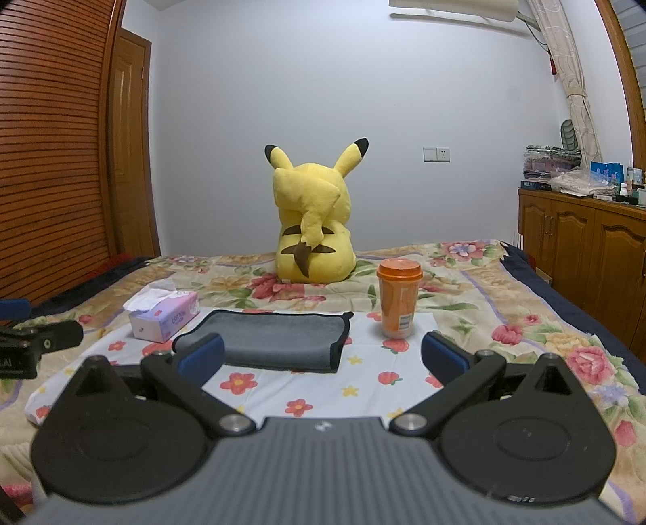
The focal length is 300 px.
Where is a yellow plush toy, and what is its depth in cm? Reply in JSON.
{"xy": [310, 194], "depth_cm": 80.7}
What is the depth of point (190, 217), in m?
1.980
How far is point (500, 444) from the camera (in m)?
0.043
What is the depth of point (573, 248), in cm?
111.5
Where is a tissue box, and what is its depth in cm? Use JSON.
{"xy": [158, 323], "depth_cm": 51.6}
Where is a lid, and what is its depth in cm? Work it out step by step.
Location: (391, 268)
Opposite edges: (378, 268), (421, 269)
Size in pixels = √((421 − 378)² + (269 − 268)²) = 43 px
True size ≈ 7.5 cm
Depth = focal length × true size / size in pixels = 300 × 7.5 / 43 = 52.3 cm
